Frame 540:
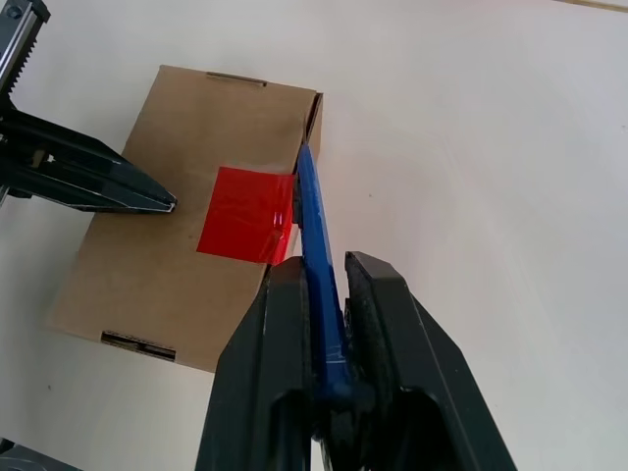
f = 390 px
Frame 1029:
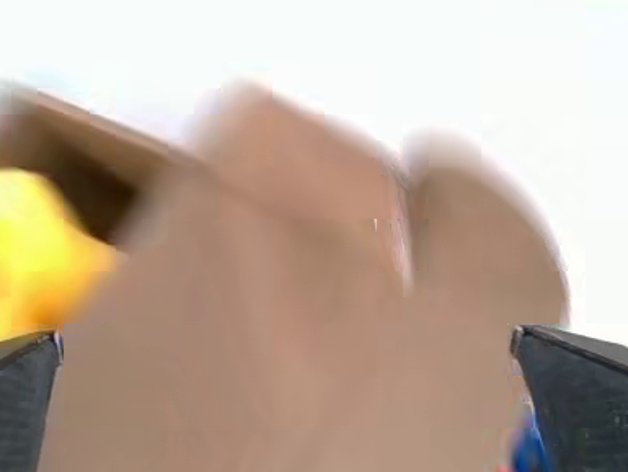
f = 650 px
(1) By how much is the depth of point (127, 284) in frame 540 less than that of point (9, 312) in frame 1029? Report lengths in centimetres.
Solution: 2.8 cm
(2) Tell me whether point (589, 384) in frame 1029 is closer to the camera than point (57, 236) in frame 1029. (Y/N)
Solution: Y
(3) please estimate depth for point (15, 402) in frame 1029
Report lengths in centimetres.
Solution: roughly 8.0 cm
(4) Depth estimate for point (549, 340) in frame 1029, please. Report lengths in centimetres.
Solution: roughly 9.5 cm
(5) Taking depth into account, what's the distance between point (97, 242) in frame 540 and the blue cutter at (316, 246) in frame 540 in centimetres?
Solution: roughly 13.4 cm
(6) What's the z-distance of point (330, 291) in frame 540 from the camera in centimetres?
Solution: roughly 8.0 cm
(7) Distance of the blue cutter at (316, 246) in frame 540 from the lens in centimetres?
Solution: roughly 9.2 cm
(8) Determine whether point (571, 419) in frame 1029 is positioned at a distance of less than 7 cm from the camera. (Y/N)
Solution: N
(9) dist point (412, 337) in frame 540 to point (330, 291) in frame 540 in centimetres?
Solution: roughly 2.1 cm
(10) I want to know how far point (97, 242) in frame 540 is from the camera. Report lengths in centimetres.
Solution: roughly 18.2 cm
